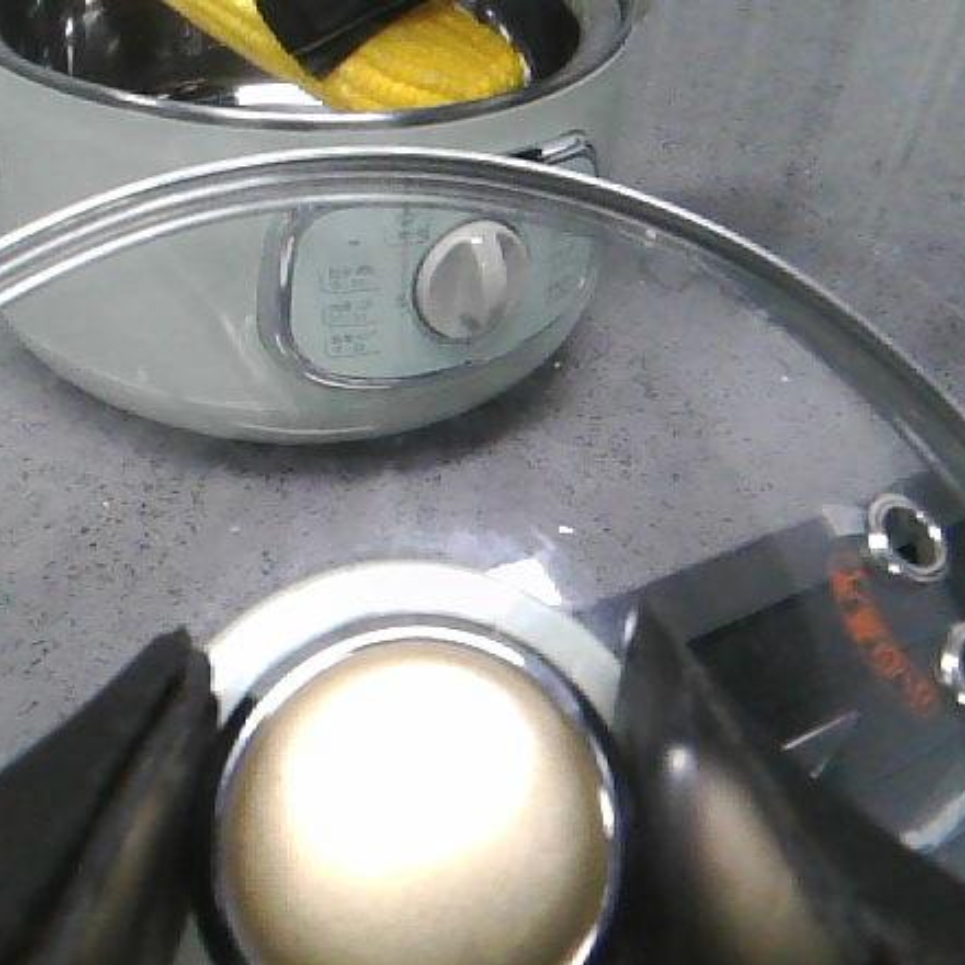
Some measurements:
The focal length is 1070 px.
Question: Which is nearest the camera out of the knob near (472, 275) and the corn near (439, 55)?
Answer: knob

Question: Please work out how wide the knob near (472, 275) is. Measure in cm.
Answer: 3.9

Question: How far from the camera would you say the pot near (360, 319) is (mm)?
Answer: 333

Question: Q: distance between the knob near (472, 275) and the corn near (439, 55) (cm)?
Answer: 10.8

